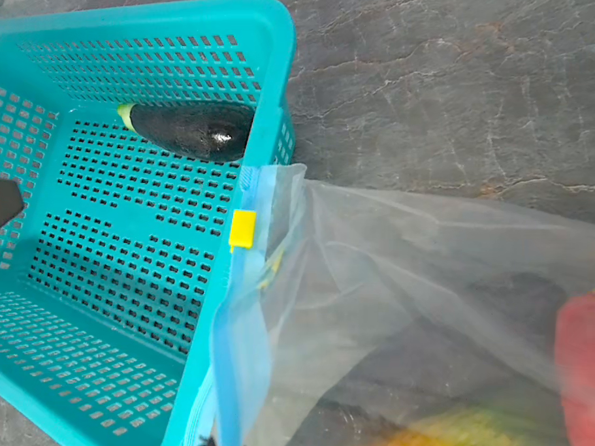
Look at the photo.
The distance from the camera to pixel (243, 93) comes out to 32.2 cm.
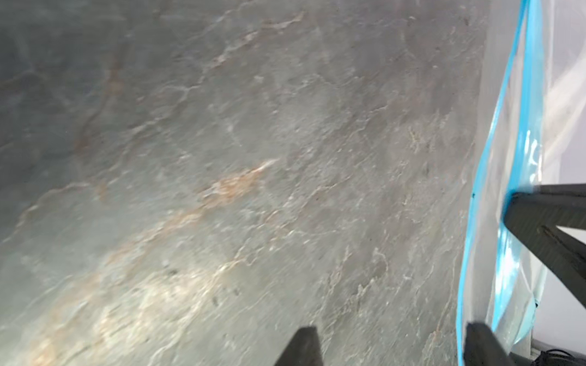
The distance from the camera to pixel (553, 205) comes out to 13.0 cm.
